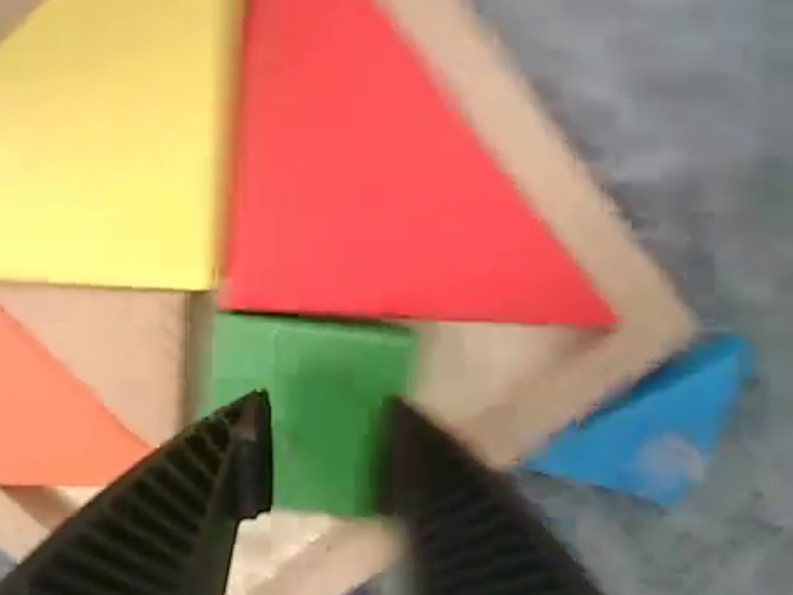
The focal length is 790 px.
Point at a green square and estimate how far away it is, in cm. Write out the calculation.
Pixel: (328, 373)
Edge pixels: (297, 508), (316, 320)
Size in the image = sqrt((316 - 297)**2 + (508 - 320)**2) = 189 px
Physical size ~ 3.4 cm
Distance from the camera = focal length * physical size / size in the image = 790 * 3.4 / 189 = 14.2 cm
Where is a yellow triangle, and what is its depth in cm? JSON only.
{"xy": [70, 165], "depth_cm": 12.3}
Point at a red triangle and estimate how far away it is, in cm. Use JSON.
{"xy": [373, 212], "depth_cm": 12.8}
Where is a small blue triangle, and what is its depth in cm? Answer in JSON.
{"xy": [644, 446], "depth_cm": 15.0}
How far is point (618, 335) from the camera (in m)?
0.139
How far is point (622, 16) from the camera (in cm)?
13.2
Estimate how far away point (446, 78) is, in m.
0.123
